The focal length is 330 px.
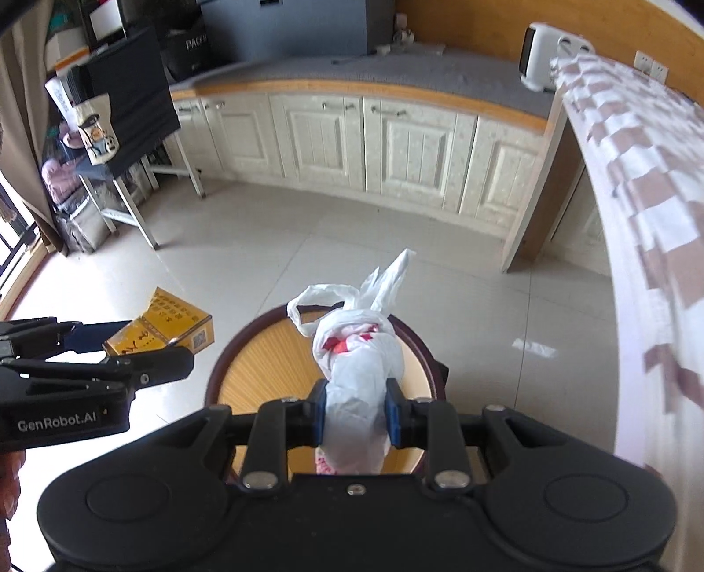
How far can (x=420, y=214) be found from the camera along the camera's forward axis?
46.02 inches

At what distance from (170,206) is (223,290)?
0.685 meters

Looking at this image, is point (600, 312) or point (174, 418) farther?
point (600, 312)

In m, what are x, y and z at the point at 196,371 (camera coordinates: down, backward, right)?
(0.194, -0.869, -0.480)

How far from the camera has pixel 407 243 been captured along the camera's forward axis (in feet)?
3.617

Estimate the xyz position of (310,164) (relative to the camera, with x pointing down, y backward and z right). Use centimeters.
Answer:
(-53.3, -115.3, -18.7)

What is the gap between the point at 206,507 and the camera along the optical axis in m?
0.045

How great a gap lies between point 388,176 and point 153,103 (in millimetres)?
921

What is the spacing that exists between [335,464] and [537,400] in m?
0.854

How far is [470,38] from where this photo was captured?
0.943m

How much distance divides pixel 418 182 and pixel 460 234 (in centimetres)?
24.0

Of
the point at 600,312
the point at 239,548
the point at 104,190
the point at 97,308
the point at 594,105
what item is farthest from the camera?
the point at 104,190

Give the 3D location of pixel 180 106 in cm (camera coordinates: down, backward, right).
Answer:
(-85.0, -105.5, -76.6)

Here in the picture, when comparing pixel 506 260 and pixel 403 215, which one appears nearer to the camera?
pixel 506 260

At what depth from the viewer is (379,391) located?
0.409 feet

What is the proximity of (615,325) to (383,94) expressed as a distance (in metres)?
1.066

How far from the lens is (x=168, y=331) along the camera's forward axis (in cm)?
16.4

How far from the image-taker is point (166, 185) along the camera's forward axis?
1.424 metres

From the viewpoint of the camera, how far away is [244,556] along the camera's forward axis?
0.120 feet

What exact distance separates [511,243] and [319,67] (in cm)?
84.7

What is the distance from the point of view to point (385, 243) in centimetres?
110.7

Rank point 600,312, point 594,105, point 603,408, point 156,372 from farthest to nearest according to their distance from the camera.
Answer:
point 600,312, point 603,408, point 594,105, point 156,372
